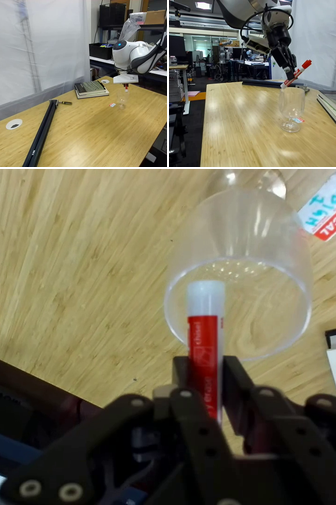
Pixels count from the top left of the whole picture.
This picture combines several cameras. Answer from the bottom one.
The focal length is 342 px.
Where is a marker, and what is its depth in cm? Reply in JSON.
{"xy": [204, 351], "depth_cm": 15.5}
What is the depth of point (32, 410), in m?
1.119
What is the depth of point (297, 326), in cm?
19.2
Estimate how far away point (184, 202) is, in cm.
29.2
